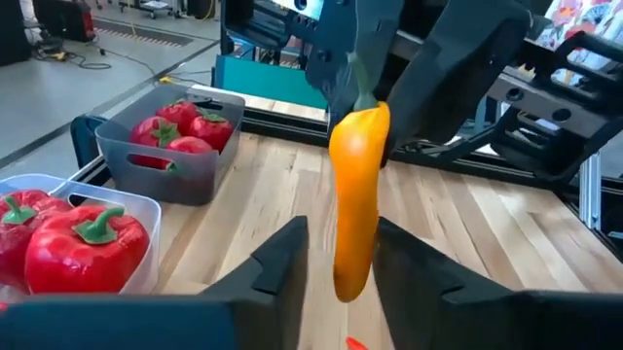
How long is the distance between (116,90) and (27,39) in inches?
46.86

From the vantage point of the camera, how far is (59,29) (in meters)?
3.28

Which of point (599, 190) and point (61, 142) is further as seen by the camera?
point (61, 142)

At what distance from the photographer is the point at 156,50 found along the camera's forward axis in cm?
364.7

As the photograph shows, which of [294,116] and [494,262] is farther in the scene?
[294,116]

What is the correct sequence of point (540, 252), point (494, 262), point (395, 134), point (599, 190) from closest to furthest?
point (395, 134) → point (494, 262) → point (540, 252) → point (599, 190)

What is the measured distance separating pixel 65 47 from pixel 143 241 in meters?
4.17

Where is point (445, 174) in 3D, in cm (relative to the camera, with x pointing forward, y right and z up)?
(57.9, 24.3, 0.6)

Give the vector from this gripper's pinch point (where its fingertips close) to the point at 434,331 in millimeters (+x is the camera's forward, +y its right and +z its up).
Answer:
(-48, 14, -11)

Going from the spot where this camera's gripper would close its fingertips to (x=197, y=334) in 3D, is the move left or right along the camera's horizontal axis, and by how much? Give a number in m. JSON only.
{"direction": "left", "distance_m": 0.023}

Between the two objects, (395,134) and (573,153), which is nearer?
(395,134)

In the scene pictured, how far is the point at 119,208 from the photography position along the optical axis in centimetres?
24.6

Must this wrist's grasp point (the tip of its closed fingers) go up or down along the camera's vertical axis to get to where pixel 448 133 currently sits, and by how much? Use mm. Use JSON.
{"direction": "up", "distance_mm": 38}

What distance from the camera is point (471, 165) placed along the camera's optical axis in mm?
587

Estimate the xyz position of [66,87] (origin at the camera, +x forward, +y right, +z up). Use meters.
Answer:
(2.570, -2.034, 0.740)

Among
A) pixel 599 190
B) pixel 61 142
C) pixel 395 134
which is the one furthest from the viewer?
pixel 61 142

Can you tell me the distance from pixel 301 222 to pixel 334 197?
36.7 centimetres

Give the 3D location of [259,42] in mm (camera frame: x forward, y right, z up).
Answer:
(160, -28, 69)

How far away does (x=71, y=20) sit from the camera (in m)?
3.25

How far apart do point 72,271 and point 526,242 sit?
0.53 metres

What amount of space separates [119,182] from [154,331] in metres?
0.41

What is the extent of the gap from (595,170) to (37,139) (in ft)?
8.57

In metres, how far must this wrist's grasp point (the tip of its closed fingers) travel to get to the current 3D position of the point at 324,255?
0.27

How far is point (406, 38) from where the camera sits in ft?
0.40

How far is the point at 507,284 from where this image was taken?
376mm

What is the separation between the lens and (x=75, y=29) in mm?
3303

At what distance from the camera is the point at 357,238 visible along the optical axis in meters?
0.09
